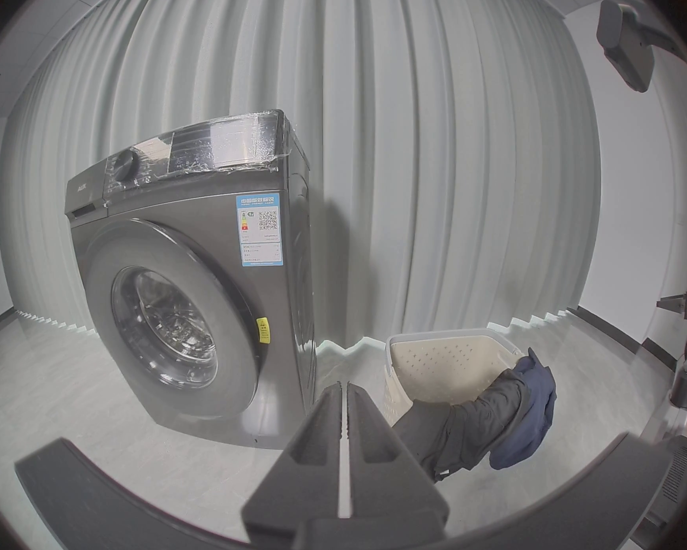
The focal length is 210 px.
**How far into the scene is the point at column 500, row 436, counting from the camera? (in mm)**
About 306 mm.

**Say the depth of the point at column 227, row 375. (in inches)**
13.2 in from the camera.

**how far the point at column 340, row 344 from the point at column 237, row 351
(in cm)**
Roughly 76.3 cm.

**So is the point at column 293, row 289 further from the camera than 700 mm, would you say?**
no

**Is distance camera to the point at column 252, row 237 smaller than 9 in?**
no

